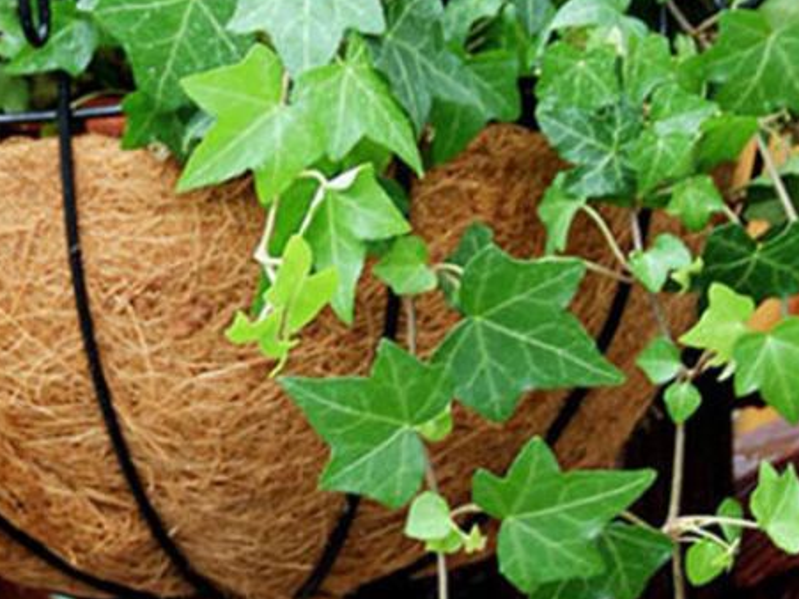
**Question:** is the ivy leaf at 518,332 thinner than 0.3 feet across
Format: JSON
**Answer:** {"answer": true}

